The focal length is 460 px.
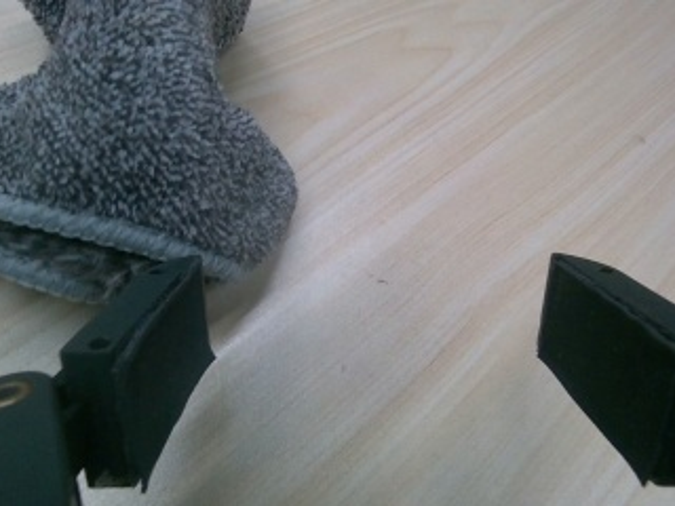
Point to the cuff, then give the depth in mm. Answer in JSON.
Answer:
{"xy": [41, 239], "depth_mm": 102}

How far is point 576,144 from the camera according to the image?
0.201 metres

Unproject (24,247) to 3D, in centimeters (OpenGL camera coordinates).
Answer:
(-7.2, 0.1, -10.3)

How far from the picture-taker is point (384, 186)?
0.171 meters

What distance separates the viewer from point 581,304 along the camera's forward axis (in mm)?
85

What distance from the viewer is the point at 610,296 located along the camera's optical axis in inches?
3.08

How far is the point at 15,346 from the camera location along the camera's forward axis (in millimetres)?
123

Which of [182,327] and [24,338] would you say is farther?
[24,338]

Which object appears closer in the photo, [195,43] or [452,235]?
[195,43]

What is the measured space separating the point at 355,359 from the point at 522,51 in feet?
0.578

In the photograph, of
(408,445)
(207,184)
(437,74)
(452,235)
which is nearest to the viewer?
(207,184)

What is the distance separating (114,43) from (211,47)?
30 millimetres

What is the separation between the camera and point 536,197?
18.3cm

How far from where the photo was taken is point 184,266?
0.314 ft

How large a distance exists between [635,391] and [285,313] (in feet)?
0.306

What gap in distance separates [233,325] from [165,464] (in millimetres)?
41

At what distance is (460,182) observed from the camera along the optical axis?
179 mm

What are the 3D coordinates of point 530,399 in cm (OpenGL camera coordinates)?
(6.0, -4.6, -14.4)
